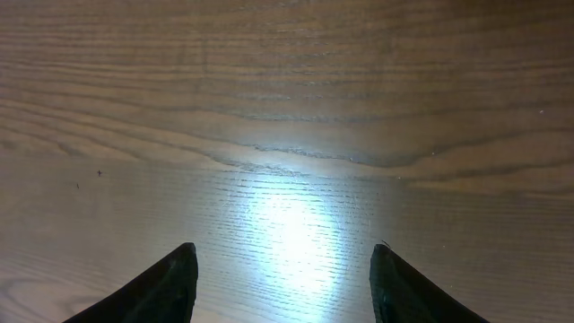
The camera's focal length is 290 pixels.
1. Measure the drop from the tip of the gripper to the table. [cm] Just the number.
15.0
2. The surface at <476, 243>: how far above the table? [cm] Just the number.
0.0
